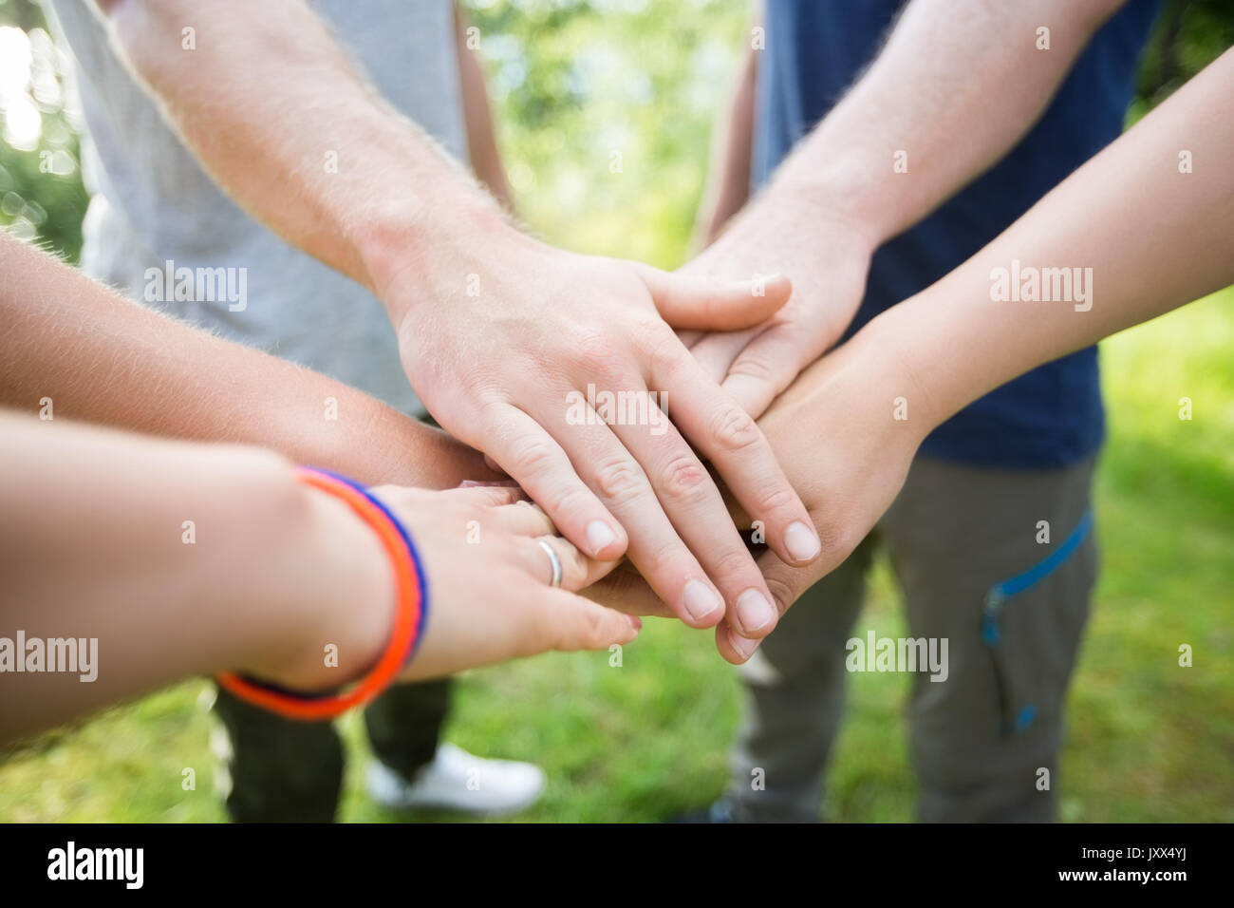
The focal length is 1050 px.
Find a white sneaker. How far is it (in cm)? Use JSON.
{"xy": [458, 785], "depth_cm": 173.0}
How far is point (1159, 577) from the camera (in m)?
2.307
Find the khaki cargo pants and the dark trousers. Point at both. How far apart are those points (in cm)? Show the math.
Khaki cargo pants: at (986, 639), depth ≈ 123.7 cm
Dark trousers: at (316, 752), depth ≈ 131.6 cm
Difference in the image plane ≈ 83.0 cm
Depth difference = 131.6 − 123.7 = 7.9 cm
Straight-line distance = √(difference in the image plane² + depth difference²) = √(83.0² + 7.9²) = 83.4 cm
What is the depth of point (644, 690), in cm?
196.2
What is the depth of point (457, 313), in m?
0.989
